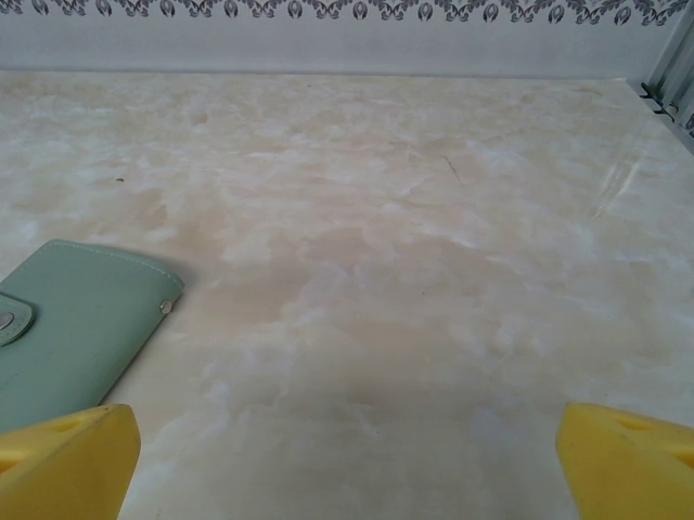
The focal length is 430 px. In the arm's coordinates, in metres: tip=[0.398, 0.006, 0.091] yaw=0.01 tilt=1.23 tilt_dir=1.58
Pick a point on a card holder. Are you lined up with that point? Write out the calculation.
Card holder: at (81, 325)
Where the gripper would land if lowered straight down: below the image
Gap right in the image ≈ -0.117 m
Gap up in the image ≈ 0.071 m
Image right, in the arm's axes = (cos(yaw), sin(yaw)) = (cos(0.01), sin(0.01)) = (1.000, 0.010)
Image up, in the arm's axes = (-sin(yaw), cos(yaw)) = (-0.010, 1.000)
Move = gap right × image right + gap up × image up = -0.117 × (1.000, 0.010) + 0.071 × (-0.010, 1.000) = (-0.118, 0.070) m
Target = tip + move = (0.398, 0.006) + (-0.118, 0.070) = (0.280, 0.076) m
Length of the move = √((-0.118)² + 0.070²) = 0.137 m
Lined up (within 0.02 m)? 0.137 ≥ 0.02, so no
